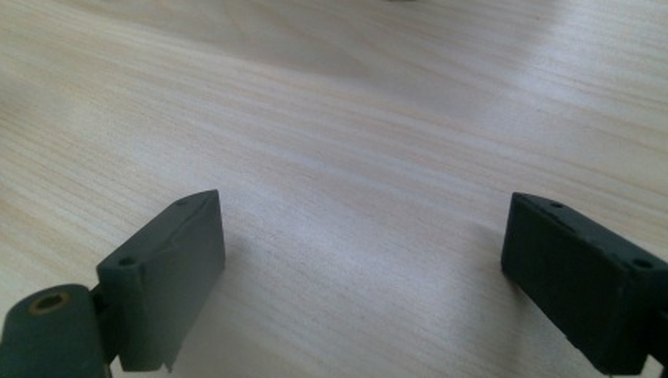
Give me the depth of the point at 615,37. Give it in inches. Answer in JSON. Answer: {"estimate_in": 6.3}
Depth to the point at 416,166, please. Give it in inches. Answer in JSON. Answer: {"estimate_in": 4.9}
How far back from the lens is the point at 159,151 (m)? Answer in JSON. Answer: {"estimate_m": 0.127}
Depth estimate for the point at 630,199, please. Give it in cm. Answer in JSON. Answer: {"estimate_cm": 12.0}
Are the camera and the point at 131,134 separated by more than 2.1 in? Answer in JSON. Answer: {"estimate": true}
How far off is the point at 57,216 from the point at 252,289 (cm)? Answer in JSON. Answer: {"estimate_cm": 7.2}
